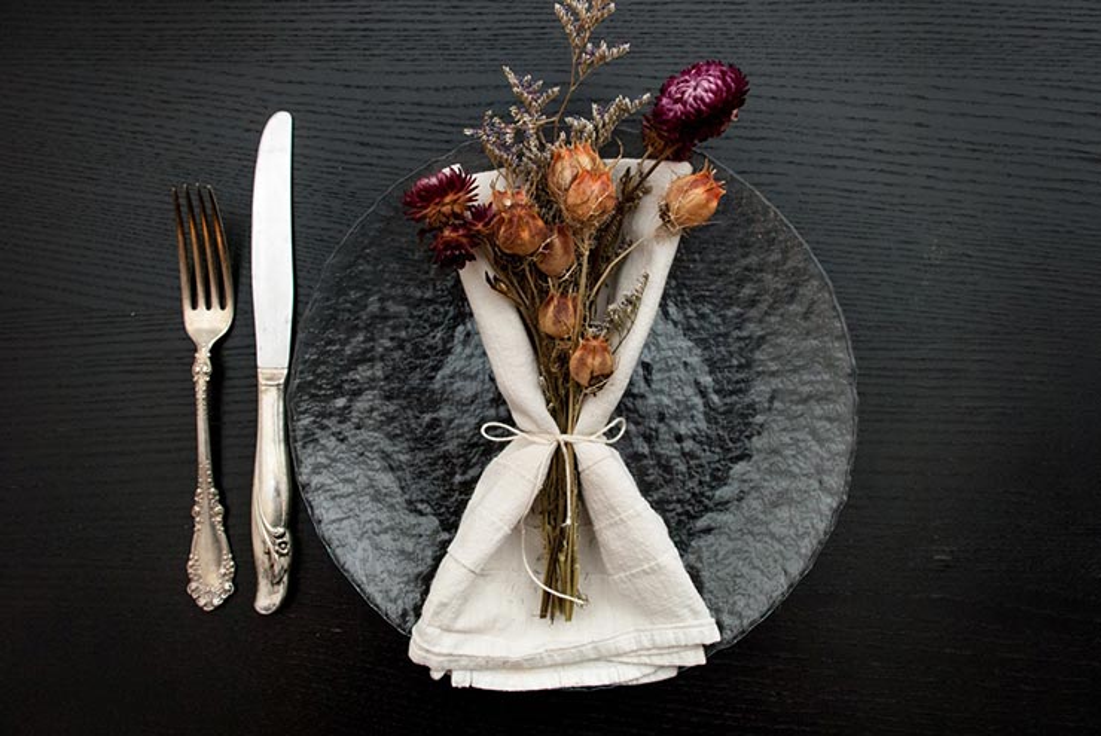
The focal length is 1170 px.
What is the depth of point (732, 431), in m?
0.572
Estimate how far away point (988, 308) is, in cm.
61.3
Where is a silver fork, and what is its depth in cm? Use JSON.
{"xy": [206, 330], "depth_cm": 60.6}
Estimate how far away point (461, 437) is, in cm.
57.8
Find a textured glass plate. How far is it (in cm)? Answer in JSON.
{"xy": [682, 409], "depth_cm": 57.5}
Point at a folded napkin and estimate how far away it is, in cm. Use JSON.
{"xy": [610, 521], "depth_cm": 54.1}
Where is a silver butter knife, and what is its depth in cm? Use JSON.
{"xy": [274, 362], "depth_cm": 59.0}
